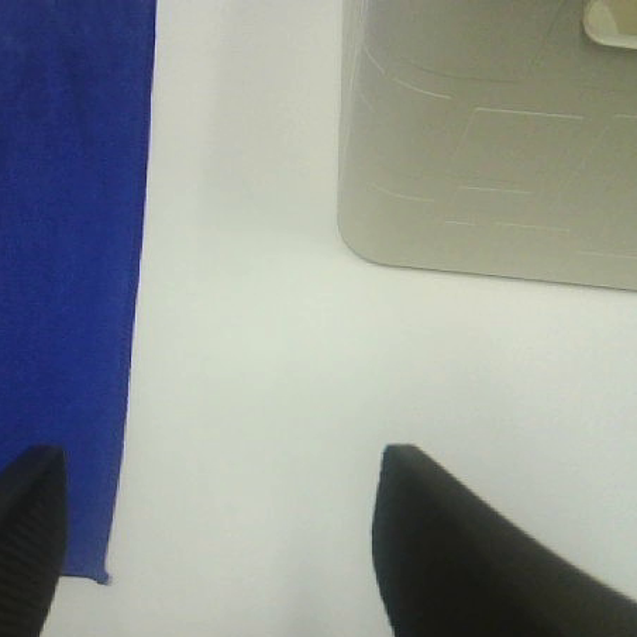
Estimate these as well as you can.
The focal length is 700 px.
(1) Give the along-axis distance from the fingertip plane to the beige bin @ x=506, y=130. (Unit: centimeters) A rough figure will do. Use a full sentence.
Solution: The approach depth from the fingertips to the beige bin @ x=506, y=130 is about 22 centimeters.
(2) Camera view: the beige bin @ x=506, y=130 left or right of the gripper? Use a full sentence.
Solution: Relative to my fingers, the beige bin @ x=506, y=130 is on my right.
